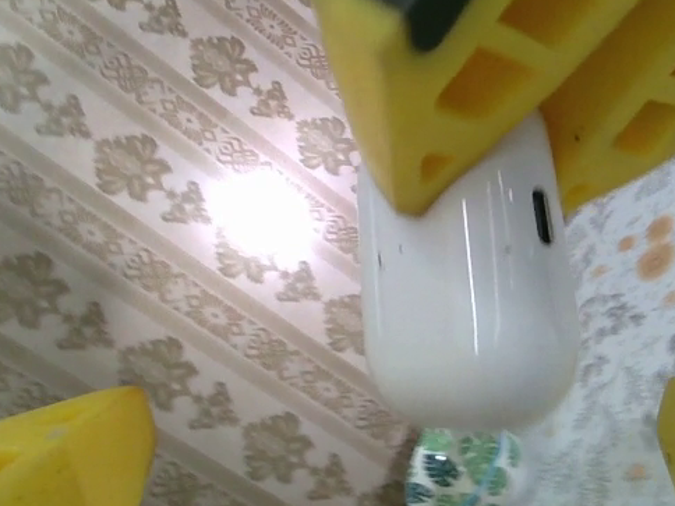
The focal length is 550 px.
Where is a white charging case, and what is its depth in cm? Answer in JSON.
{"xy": [467, 293], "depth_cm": 7.9}
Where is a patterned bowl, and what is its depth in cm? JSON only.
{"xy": [465, 476], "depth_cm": 49.9}
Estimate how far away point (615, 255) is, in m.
0.55
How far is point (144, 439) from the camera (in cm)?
9.1
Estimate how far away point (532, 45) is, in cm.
6.2
